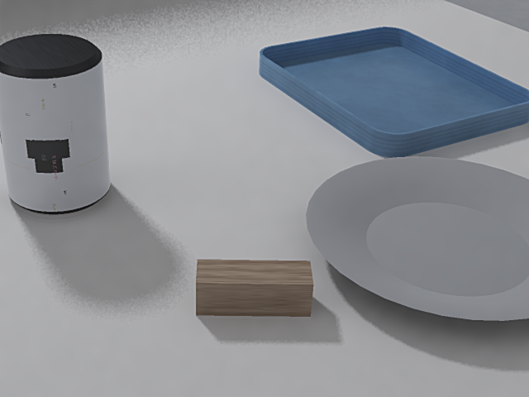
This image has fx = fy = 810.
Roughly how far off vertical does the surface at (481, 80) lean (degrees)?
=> 0 deg.
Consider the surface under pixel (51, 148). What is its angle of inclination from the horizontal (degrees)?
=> 90 deg.
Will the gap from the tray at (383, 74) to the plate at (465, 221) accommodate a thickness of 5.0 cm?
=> No.
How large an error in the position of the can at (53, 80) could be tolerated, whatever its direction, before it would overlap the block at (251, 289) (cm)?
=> 12.2 cm.
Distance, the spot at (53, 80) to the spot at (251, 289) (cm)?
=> 18.7 cm.
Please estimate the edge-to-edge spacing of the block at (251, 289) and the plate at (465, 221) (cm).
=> 1.3 cm.
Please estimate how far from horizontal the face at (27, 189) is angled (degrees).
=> 90 deg.
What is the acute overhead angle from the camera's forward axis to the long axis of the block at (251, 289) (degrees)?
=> 87 deg.
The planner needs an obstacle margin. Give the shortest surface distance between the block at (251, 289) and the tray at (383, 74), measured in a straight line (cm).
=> 20.0 cm.
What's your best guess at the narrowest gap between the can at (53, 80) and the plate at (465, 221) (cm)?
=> 14.9 cm.
